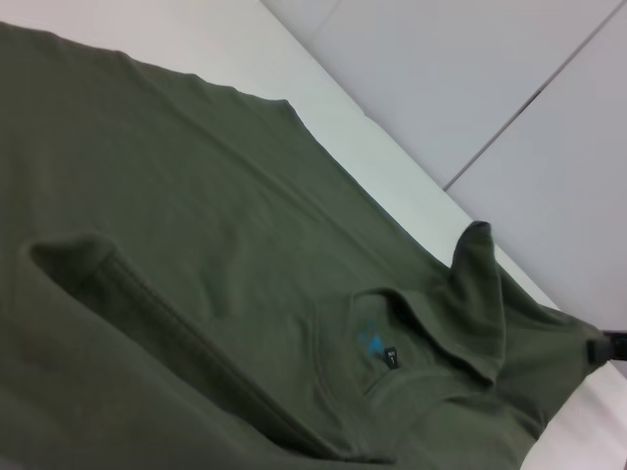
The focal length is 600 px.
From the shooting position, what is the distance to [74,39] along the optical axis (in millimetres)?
469

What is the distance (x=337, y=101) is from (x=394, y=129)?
0.13 meters

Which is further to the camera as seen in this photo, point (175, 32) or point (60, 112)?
point (175, 32)

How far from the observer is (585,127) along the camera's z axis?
0.86 metres

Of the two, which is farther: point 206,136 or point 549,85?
point 549,85

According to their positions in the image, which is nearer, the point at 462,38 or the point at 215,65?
the point at 215,65

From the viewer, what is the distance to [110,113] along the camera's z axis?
0.43m

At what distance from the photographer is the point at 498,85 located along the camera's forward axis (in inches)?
36.53

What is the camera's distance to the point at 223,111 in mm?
568

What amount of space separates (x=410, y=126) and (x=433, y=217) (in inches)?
10.75

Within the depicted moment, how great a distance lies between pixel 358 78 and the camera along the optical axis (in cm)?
105.5

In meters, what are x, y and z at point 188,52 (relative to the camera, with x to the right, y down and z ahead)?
(-0.125, -0.198, 0.633)

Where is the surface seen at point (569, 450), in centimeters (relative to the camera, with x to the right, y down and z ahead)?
(22.1, 17.8, 50.8)

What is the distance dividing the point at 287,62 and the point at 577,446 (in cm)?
65.7

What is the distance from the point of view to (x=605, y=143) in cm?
85.0

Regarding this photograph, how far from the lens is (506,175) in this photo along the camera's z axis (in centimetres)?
92.1

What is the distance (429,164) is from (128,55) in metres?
0.59

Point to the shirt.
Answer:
(196, 246)
